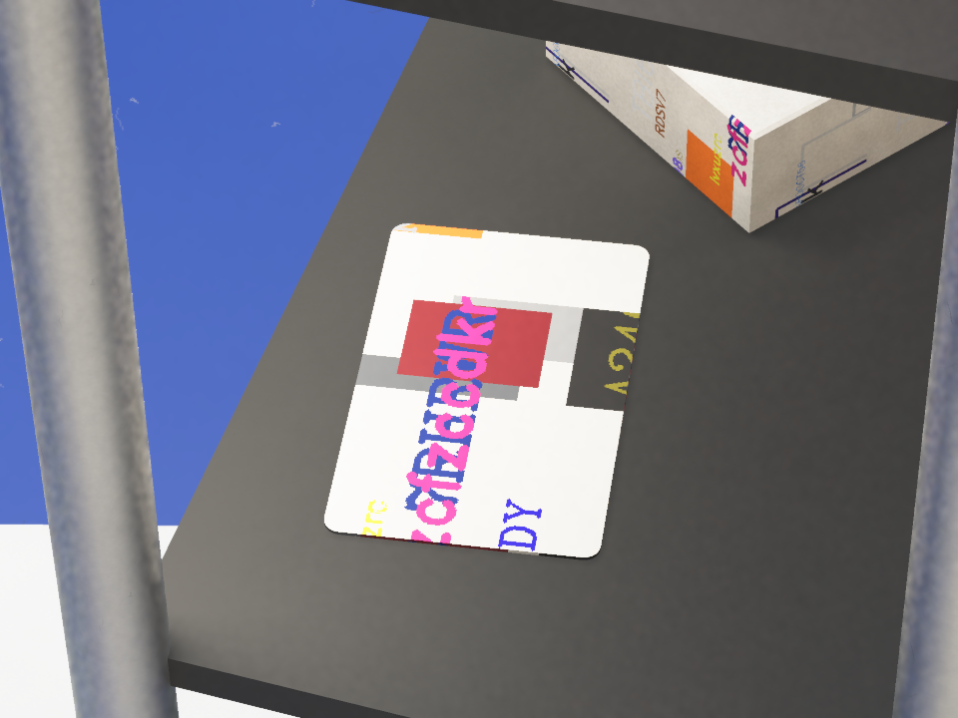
### Check whether the spot at 782,11 lies at a greater depth than the card at pixel 490,392. Answer yes or no.
No

### What's the camera-distance offset of the spot at 563,119 beyond the spot at 735,684? Roughly is fine. Reply in plain English.
Close to 11 centimeters.

### please estimate depth for the spot at 528,296
Roughly is fine. Reply in plain English.
Somewhere near 78 centimeters.

### Can you tell how far the spot at 707,334 is from the camera? Roughly is fine. Reply in plain English.
77 centimeters or so.

### Looking at this photo, what's the depth of the spot at 720,473? Roughly is fine. Reply in plain English.
74 centimeters or so.

